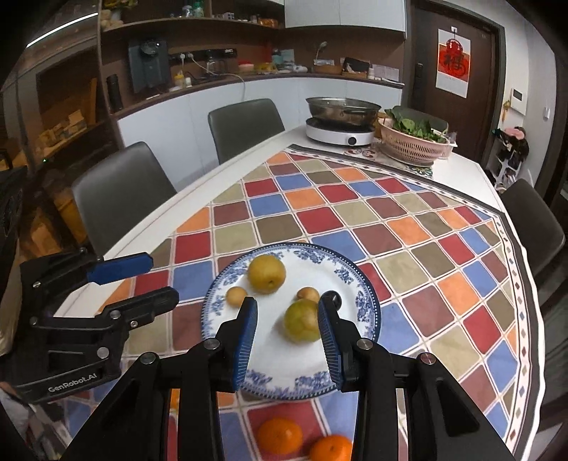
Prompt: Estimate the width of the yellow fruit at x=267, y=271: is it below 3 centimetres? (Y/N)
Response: N

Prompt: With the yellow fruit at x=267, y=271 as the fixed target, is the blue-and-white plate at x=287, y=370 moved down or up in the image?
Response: up

